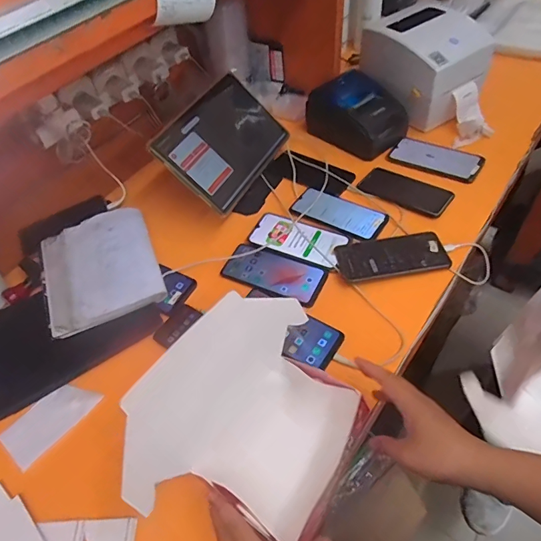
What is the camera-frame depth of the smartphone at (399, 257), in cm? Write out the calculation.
Opposite edges: (336, 265), (444, 248)
Real size across the view ~ 17.2 cm
Apparent size = sqrt((444 - 336)**2 + (265 - 248)**2) = 109 px
Focal length ~ 430 px
Distance from the camera = focal length * real size / apparent size = 430 * 17.2 / 109 = 67.9 cm
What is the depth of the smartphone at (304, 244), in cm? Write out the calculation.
Opposite edges: (250, 233), (336, 261)
Real size across the view ~ 15.4 cm
Apparent size = sqrt((336 - 250)**2 + (261 - 233)**2) = 90 px
Distance from the camera = focal length * real size / apparent size = 430 * 15.4 / 90 = 73.6 cm
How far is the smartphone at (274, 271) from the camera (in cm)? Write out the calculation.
Opposite edges: (227, 261), (318, 294)
Real size across the view ~ 15.6 cm
Apparent size = sqrt((318 - 227)**2 + (294 - 261)**2) = 97 px
Distance from the camera = focal length * real size / apparent size = 430 * 15.6 / 97 = 69.2 cm
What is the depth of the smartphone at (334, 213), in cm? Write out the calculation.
Opposite edges: (296, 200), (381, 229)
Real size across the view ~ 15.7 cm
Apparent size = sqrt((381 - 296)**2 + (229 - 200)**2) = 90 px
Distance from the camera = focal length * real size / apparent size = 430 * 15.7 / 90 = 75.0 cm
